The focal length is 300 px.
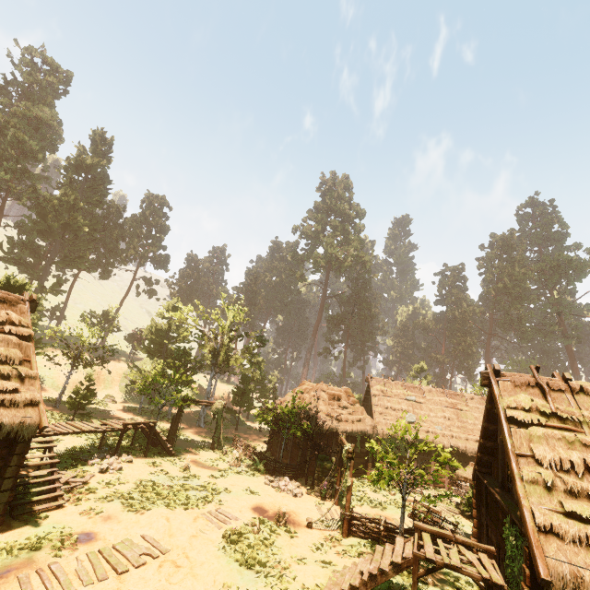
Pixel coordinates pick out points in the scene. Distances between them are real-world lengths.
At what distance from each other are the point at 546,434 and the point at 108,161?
5760 cm

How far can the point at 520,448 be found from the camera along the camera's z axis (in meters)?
8.66

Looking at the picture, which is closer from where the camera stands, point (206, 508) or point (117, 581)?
point (117, 581)

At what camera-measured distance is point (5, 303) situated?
12562 mm

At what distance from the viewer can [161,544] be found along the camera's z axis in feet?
34.2

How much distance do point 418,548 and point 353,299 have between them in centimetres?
5559

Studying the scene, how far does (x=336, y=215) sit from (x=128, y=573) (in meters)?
67.2

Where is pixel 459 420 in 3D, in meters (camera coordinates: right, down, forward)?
(14.71, 11.25, 26.38)

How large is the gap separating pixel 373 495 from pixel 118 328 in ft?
141

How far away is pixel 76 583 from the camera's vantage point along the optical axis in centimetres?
823

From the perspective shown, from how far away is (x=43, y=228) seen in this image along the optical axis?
3991 centimetres

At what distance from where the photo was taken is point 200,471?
60.1 ft

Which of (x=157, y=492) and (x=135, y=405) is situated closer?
(x=157, y=492)

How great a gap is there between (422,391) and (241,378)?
65.4 ft

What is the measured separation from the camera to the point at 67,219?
135 ft

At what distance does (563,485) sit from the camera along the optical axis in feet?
24.6

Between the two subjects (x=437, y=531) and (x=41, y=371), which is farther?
(x=41, y=371)

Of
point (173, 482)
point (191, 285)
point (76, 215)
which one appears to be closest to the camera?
point (173, 482)

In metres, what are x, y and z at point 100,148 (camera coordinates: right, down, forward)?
(-29.91, -22.52, 45.47)

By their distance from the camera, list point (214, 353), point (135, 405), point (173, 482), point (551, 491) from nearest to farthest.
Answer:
point (551, 491) → point (173, 482) → point (214, 353) → point (135, 405)

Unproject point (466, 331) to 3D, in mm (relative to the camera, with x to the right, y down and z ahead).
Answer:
(35488, 7557, 61219)

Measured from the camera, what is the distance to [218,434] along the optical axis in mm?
24109

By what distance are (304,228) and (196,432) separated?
4636cm
